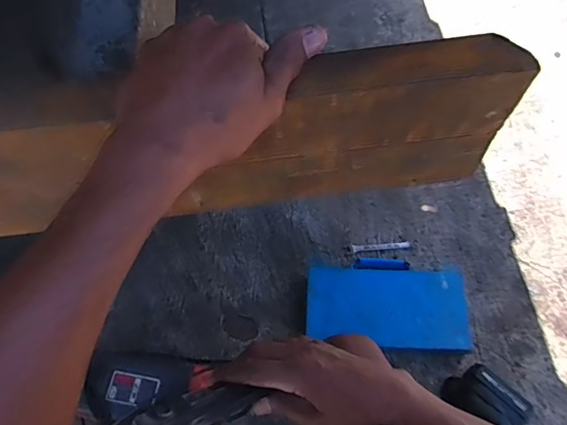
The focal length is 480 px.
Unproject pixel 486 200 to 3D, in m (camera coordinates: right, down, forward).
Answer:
(0.450, -0.026, 1.063)

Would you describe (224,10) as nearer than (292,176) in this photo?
No

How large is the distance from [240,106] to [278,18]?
1191 millimetres

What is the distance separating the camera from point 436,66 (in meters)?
0.319

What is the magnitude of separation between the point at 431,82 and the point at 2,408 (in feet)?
1.006

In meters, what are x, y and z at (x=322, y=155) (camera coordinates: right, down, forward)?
(0.032, -0.046, 0.389)

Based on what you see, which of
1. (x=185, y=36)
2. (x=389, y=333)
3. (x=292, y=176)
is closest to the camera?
(x=185, y=36)

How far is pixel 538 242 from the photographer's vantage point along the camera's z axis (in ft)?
3.309

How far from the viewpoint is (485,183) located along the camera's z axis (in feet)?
3.550

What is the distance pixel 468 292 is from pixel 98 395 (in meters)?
0.700

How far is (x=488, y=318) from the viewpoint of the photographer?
936 millimetres

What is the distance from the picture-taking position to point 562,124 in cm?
113.0

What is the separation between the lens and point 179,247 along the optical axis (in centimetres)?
105.1

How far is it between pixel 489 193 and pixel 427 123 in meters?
0.784

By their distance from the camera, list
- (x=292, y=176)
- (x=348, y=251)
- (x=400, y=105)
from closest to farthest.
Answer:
(x=400, y=105)
(x=292, y=176)
(x=348, y=251)

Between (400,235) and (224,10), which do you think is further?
(224,10)

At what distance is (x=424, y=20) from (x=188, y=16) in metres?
0.675

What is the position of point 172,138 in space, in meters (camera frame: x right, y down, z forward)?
(-0.063, -0.042, 0.272)

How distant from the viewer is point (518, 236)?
1.015m

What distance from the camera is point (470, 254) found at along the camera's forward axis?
1.008 meters

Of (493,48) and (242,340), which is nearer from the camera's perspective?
(493,48)

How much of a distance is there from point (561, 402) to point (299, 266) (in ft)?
1.755

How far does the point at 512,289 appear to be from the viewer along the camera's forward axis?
3.155 feet
